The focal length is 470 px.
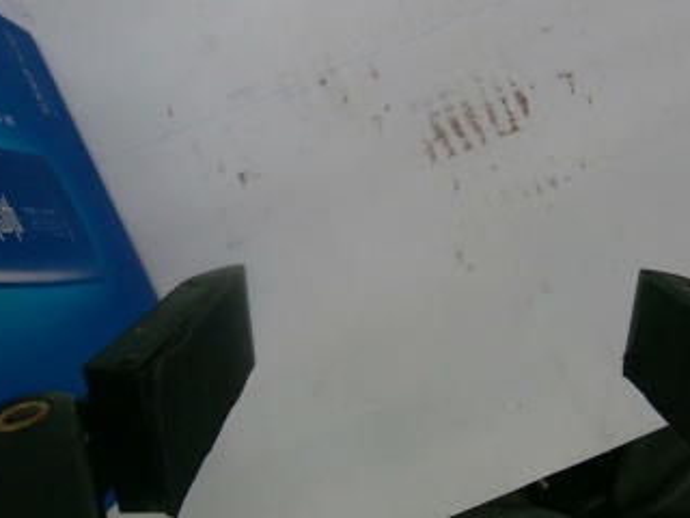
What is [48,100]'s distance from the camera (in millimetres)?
277

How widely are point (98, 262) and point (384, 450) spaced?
8.01 inches

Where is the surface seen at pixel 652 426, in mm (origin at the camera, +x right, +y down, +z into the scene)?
(210, 114, 299)

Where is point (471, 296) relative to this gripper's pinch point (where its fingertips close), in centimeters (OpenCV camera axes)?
(6.1, 1.7, 18.4)

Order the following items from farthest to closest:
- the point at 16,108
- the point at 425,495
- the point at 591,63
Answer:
1. the point at 425,495
2. the point at 591,63
3. the point at 16,108

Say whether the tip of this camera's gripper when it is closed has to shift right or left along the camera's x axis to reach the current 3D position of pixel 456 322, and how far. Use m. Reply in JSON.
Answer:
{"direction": "right", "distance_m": 0.051}

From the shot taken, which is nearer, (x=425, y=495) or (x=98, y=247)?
(x=98, y=247)

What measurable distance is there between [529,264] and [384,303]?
97 millimetres

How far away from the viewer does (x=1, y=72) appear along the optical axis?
0.806ft

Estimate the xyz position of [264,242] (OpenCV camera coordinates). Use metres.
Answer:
(-0.049, -0.010, 0.298)

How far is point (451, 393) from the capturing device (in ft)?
0.988

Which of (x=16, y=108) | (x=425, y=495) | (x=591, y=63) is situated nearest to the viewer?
(x=16, y=108)

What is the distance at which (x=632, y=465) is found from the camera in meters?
0.451

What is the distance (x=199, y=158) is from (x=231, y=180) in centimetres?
2.3

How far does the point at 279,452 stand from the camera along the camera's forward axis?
307 mm

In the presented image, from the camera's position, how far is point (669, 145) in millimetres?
284

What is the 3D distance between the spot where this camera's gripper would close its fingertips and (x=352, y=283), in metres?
0.187

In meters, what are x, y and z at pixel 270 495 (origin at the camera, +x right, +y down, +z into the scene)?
(-0.048, 0.154, 0.310)

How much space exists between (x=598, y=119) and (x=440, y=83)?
104 mm

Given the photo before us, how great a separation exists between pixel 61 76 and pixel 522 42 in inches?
11.07

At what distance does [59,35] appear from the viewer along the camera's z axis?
0.963 ft

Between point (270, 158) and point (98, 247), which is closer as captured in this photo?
point (98, 247)

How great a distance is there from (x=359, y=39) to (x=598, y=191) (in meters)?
0.179

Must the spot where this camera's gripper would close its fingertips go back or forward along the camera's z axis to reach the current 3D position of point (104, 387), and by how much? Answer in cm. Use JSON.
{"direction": "back", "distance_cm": 4.4}

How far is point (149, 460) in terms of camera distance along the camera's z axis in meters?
0.070

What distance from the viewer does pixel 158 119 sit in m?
0.295
